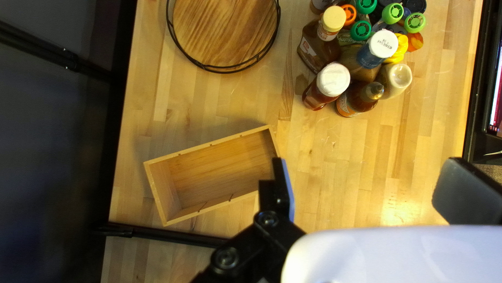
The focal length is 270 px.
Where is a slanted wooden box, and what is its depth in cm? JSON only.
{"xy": [204, 176], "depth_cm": 61.4}
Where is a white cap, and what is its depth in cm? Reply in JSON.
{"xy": [333, 76], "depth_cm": 46.5}
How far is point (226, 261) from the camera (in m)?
0.092
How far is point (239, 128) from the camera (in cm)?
62.0
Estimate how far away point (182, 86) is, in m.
0.624
